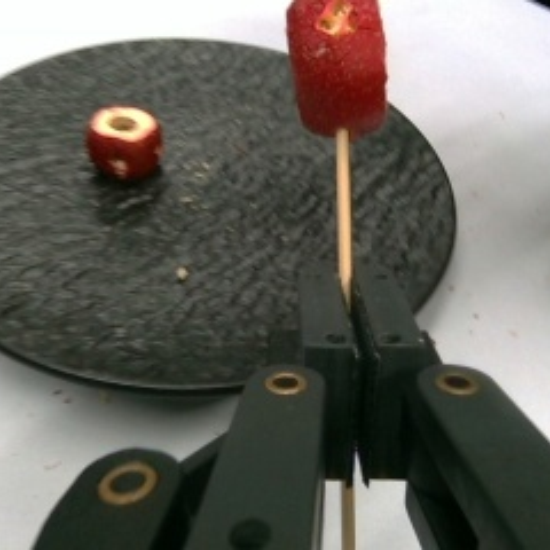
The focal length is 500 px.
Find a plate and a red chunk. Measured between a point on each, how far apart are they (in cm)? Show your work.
Plate: at (120, 280), depth ≈ 17.0 cm
Red chunk: at (335, 37), depth ≈ 9.6 cm
Gap across the image ≈ 8.2 cm
Depth gap = 17.0 - 9.6 = 7.4 cm
Distance = √(gap across the image² + depth gap²) = √(8.2² + 7.4²) = 11.0 cm
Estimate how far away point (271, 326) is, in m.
0.163
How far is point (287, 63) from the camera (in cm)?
26.7
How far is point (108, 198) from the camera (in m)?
0.199
